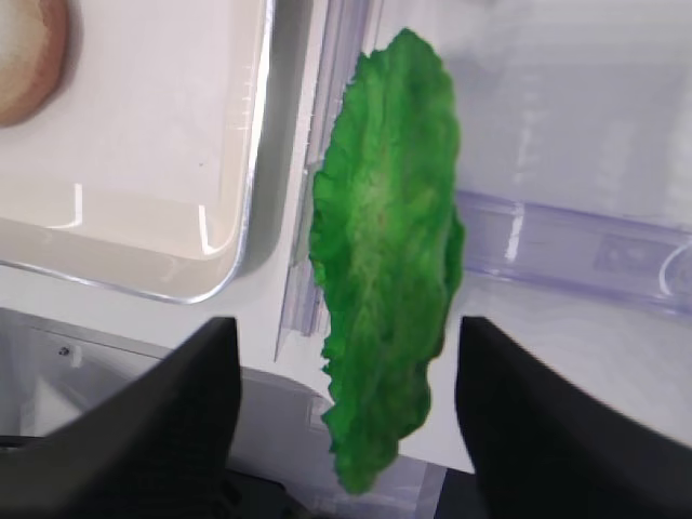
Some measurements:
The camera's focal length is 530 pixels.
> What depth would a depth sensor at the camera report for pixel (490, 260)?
Roughly 8.7 inches from the viewpoint.
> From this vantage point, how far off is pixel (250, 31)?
It's roughly 8.2 inches from the lens.
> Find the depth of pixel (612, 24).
That's 7.5 inches.
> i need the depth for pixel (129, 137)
Roughly 8.9 inches from the viewpoint.
